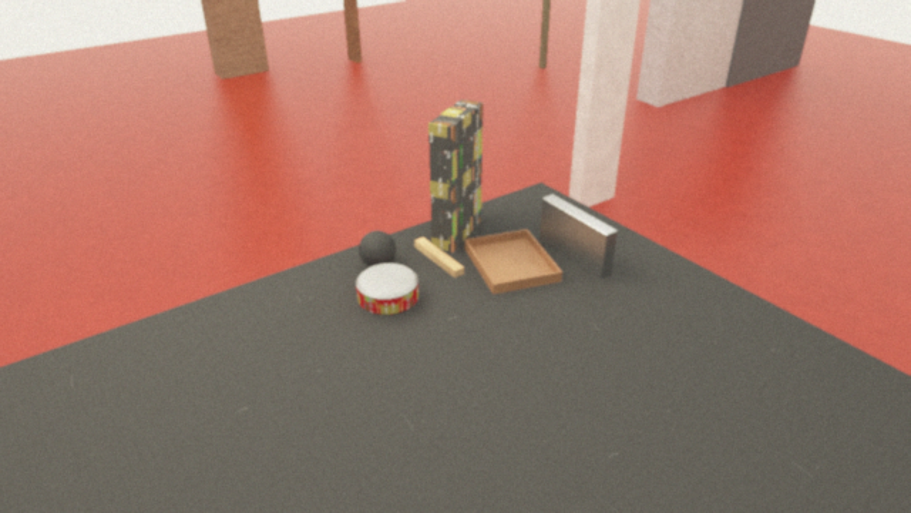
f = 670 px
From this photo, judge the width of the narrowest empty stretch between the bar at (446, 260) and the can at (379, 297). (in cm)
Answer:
7
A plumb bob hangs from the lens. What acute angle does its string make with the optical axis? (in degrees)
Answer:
58
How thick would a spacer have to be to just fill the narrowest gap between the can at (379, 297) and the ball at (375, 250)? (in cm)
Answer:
2
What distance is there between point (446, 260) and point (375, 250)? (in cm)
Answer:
11
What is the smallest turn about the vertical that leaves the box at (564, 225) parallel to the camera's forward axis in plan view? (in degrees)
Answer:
34
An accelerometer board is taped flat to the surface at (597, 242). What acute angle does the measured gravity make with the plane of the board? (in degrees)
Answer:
0
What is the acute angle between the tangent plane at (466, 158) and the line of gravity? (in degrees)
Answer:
0
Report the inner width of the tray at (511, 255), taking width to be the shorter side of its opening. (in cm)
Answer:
10
